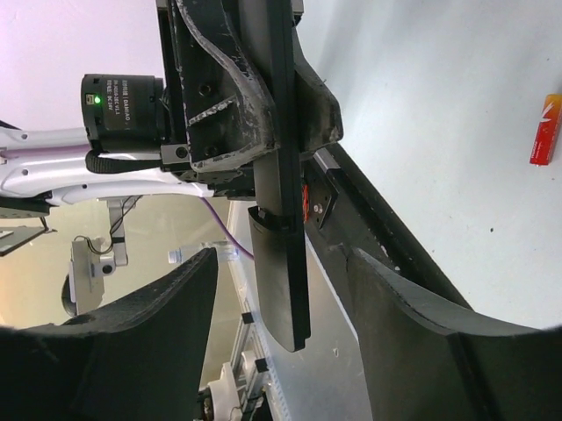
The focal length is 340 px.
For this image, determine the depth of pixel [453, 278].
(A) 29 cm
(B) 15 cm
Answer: (A)
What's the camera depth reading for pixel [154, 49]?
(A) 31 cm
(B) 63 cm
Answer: (B)
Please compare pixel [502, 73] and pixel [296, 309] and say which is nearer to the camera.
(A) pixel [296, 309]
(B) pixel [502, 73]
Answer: (A)
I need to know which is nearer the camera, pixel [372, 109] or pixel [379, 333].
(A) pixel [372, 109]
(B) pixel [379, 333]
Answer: (B)
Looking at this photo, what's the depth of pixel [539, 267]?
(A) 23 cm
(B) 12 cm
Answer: (A)
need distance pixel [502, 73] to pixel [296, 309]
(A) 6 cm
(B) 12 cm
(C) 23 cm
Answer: (C)
